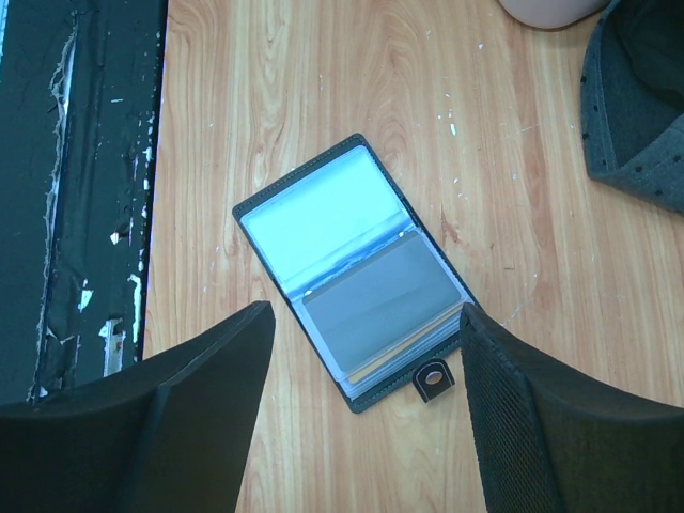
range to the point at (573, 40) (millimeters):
322
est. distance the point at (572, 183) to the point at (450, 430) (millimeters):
182
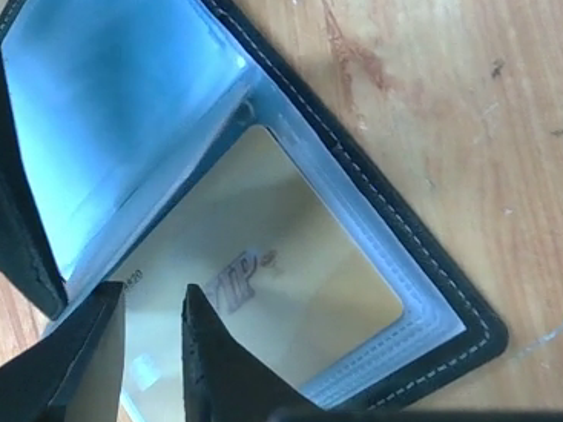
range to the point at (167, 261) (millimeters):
172
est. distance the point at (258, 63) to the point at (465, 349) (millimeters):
79
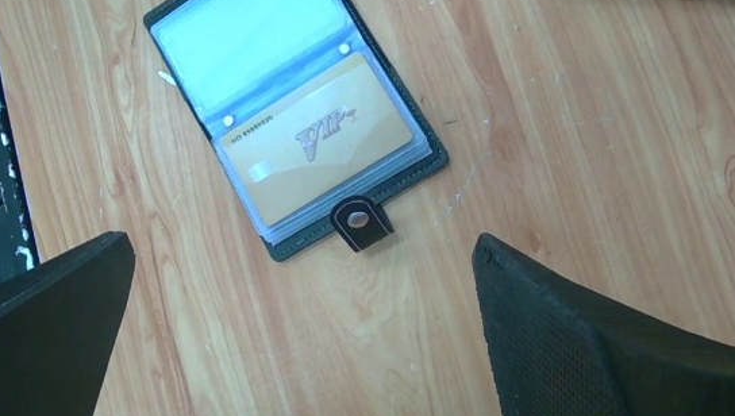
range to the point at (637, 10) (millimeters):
289
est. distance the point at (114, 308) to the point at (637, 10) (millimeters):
274
